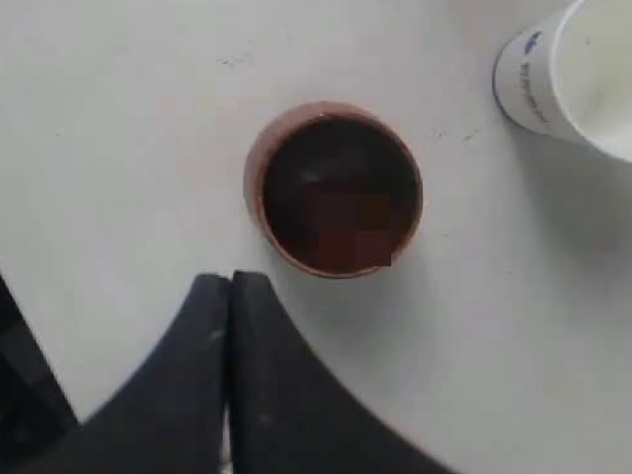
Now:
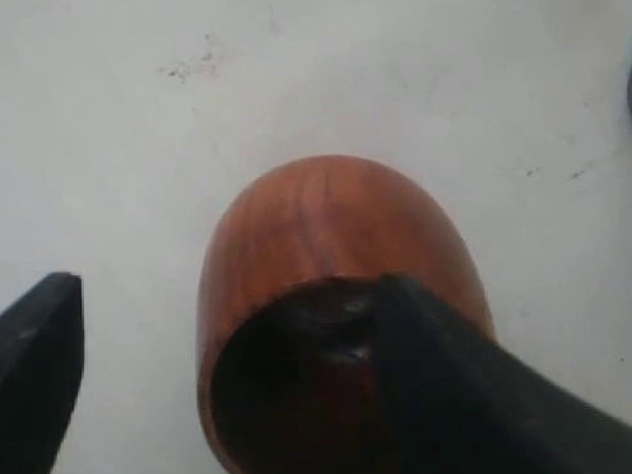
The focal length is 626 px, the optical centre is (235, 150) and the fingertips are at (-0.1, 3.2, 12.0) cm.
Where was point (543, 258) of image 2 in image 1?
[453, 194]
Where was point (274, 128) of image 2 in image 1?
[286, 97]
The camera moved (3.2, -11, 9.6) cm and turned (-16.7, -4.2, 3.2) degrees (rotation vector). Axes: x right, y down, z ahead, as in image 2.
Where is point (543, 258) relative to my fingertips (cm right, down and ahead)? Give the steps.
Same point in image 1: (453, 194)
Lens distortion: small
Without the rotation = (453, 194) rotated by (16.7, 4.2, -3.2) degrees = (510, -7)
Shift in y = -7 − 258 = -265 px
Pixels from centre = -7 − 150 = -157 px
Depth = (focal length × move down − pixels from centre × move ahead) ÷ shift = (626 × (-11) − (-157) × 9.6) ÷ (-265) = (-6886 − (-1507.2)) ÷ (-265) = -5378.8 ÷ (-265) = 20.3 cm
Right of the camera = (x − centre x) × depth ÷ focal length = (543 − 235) × 20.3 ÷ 626 = 10.0 cm
Down from the camera = (y − centre y) × depth ÷ focal length = (258 − 150) × 20.3 ÷ 626 = 3.5 cm
From the fingertips = (right, down, depth) − fingertips = (10.0, 3.5, 20.3) − (-0.1, 3.2, 12.0) = (10.1, 0.3, 8.3) cm
Between the fingers? no
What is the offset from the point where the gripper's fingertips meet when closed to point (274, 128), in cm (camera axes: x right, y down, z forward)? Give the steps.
Same point in image 1: (286, 97)
Lens distortion: small
Without the rotation = (286, 97) rotated by (16.7, 4.2, -3.2) degrees = (330, -103)
Shift in y = -103 − 128 = -231 px
Pixels from centre = -103 − 150 = -253 px
Depth = (focal length × move down − pixels from centre × move ahead) ÷ shift = (626 × (-11) − (-253) × 9.6) ÷ (-231) = (-6886 − (-2428.8)) ÷ (-231) = -4457.2 ÷ (-231) = 19.3 cm
Right of the camera = (x − centre x) × depth ÷ focal length = (274 − 235) × 19.3 ÷ 626 = 1.2 cm
Down from the camera = (y − centre y) × depth ÷ focal length = (128 − 150) × 19.3 ÷ 626 = -0.7 cm
From the fingertips = (right, down, depth) − fingertips = (1.2, -0.7, 19.3) − (-0.1, 3.2, 12.0) = (1.3, -3.9, 7.3) cm
Between the fingers? no
